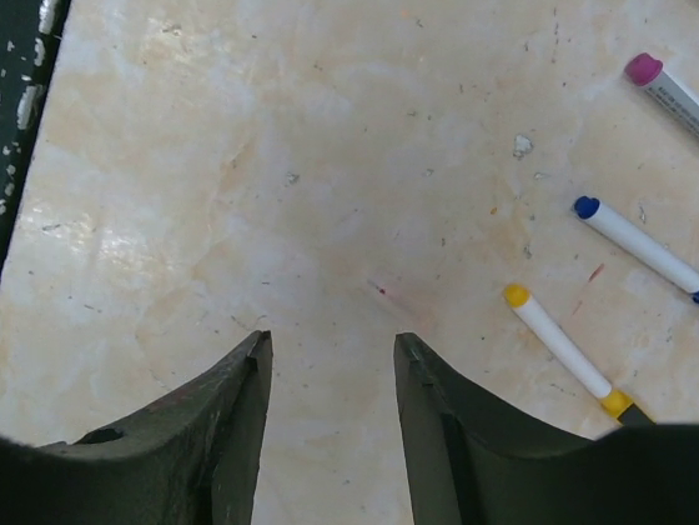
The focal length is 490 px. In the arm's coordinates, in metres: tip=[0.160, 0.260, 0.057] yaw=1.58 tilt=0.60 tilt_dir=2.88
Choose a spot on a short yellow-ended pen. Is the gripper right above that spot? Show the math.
Short yellow-ended pen: pixel (614, 401)
Spot straight below the gripper: (314, 287)
Offset right in the picture ≈ 0.136 m
Offset up in the picture ≈ -0.058 m
Picture right, in the arm's axes = (cos(yaw), sin(yaw)) = (cos(1.58), sin(1.58)) = (-0.009, 1.000)
Picture up, in the arm's axes = (-sin(yaw), cos(yaw)) = (-1.000, -0.009)
Move = offset right × picture right + offset up × picture up = 0.136 × (-0.009, 1.000) + (-0.058) × (-1.000, -0.009) = (0.057, 0.137) m
Goal = tip + move = (0.160, 0.260) + (0.057, 0.137) = (0.217, 0.397) m
Distance to move = √(0.057² + 0.137²) = 0.148 m
Lined up (within 0.02 m)? 0.148 ≥ 0.02, so no
